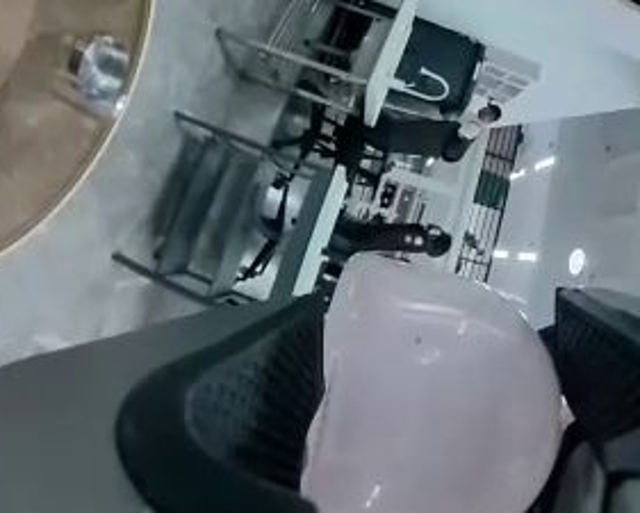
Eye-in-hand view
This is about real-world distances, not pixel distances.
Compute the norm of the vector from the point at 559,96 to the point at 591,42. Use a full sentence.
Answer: Going straight from the point at 559,96 to the point at 591,42 covers 2.08 meters.
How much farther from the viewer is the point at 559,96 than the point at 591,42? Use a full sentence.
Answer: Along the optical axis, the point at 559,96 lies beyond the point at 591,42 by 1.69 meters.
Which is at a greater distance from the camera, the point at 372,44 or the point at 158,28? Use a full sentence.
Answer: For the point at 372,44 versus the point at 158,28, the deeper object is the point at 372,44.
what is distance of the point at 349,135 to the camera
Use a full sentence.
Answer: The z-distance from the camera to the point at 349,135 is 2.04 meters.
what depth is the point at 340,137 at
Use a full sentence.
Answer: From the viewpoint of this photo, the point at 340,137 is 2.10 meters away.
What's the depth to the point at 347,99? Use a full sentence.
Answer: The depth of the point at 347,99 is 1.88 meters.
